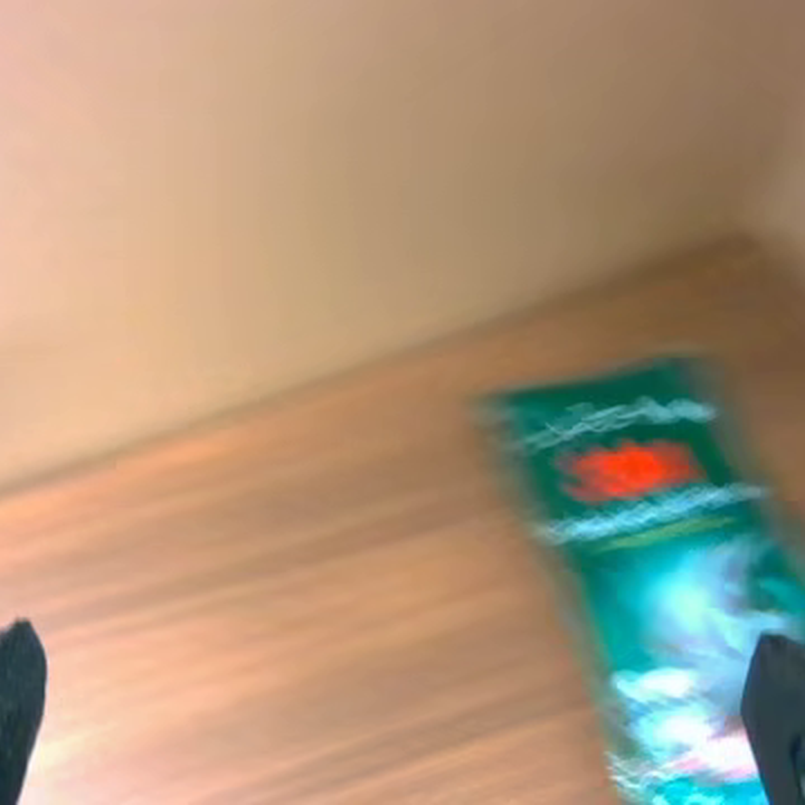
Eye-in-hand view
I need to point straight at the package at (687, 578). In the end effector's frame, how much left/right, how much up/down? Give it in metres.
right: 0.158 m, down: 0.181 m
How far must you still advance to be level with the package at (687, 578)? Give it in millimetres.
249 mm
